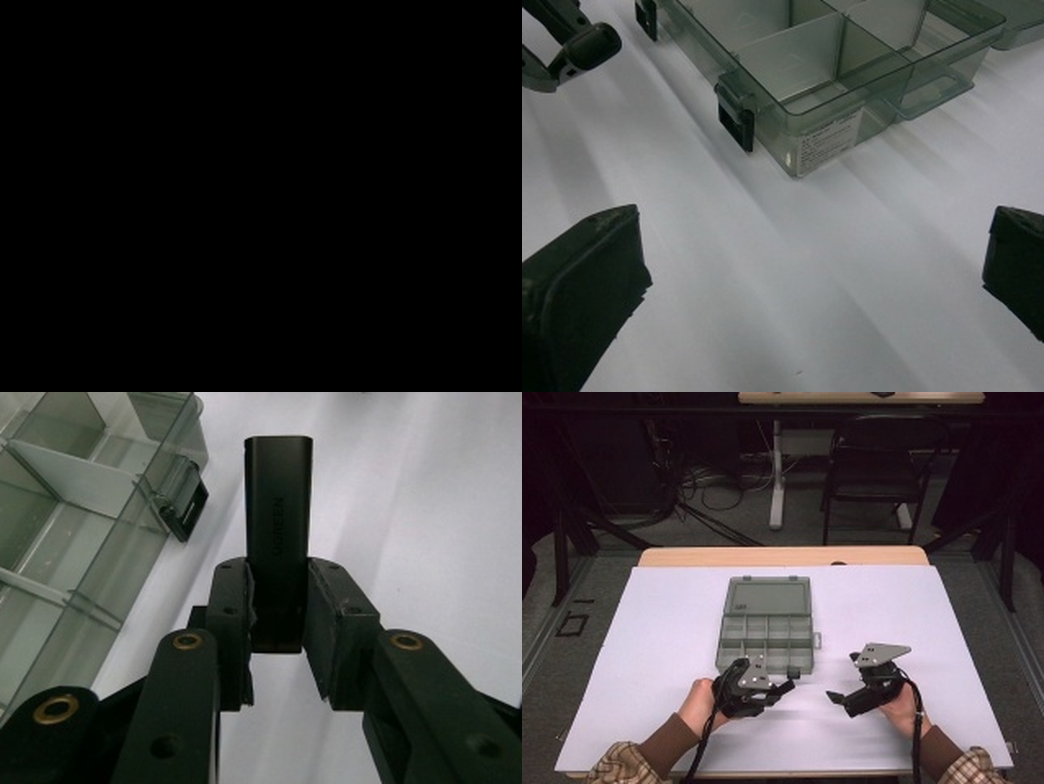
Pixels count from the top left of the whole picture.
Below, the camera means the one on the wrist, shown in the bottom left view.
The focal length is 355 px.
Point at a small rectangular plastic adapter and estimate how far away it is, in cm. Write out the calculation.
Location: (279, 531)
Edge pixels: (279, 436), (279, 652)
Span in pixels = 652 - 436 = 216 px
Real span ≈ 5.5 cm
Distance from the camera = focal length * real span / span in pixels = 355 * 5.5 / 216 = 9.0 cm
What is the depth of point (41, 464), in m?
0.149
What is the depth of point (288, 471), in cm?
8.5
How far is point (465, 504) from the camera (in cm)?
16.2
